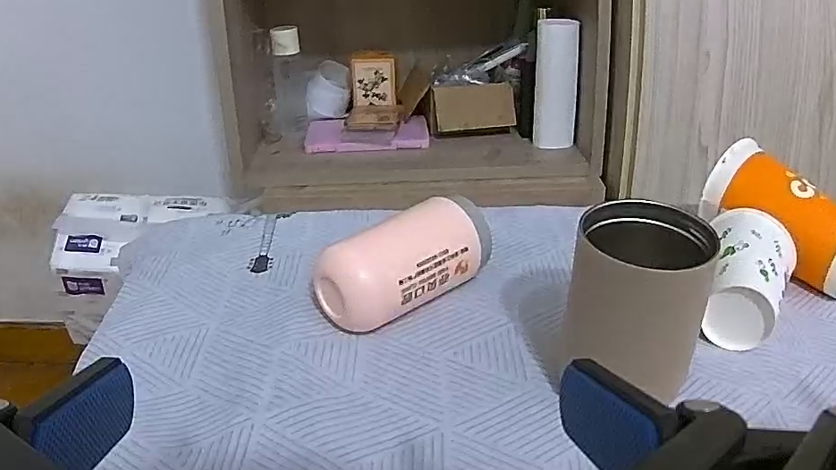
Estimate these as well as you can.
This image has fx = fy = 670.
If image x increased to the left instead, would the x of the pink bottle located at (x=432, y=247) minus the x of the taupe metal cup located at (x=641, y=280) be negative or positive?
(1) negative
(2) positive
2

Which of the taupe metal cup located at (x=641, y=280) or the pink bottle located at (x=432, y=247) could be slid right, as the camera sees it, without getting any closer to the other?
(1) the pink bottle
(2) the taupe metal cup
2

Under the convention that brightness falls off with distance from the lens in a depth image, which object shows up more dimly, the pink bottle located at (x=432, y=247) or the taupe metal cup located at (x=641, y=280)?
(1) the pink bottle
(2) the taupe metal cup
1

